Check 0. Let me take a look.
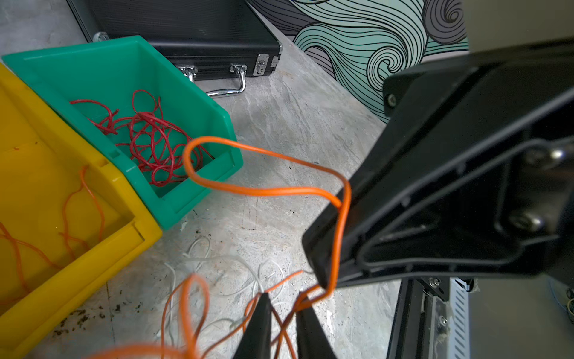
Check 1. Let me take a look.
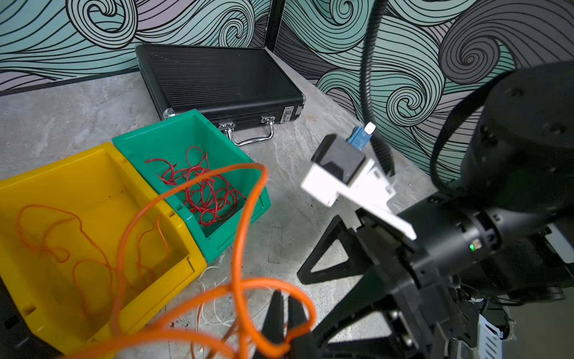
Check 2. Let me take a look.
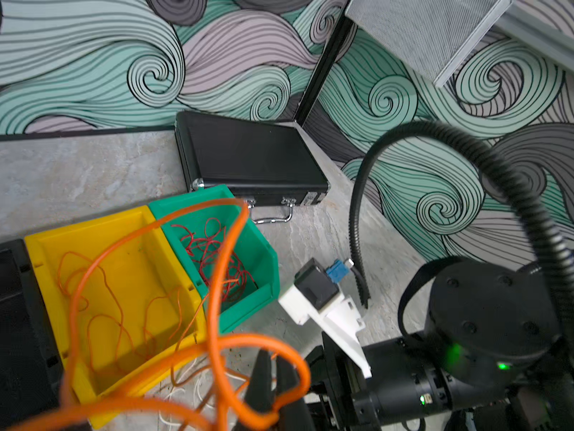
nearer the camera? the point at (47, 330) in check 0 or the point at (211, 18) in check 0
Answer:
the point at (47, 330) in check 0
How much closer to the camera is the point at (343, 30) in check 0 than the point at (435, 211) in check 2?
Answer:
0.108 m
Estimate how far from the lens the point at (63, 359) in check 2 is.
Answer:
0.183 m
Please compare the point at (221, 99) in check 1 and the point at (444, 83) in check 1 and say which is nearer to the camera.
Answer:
the point at (221, 99) in check 1
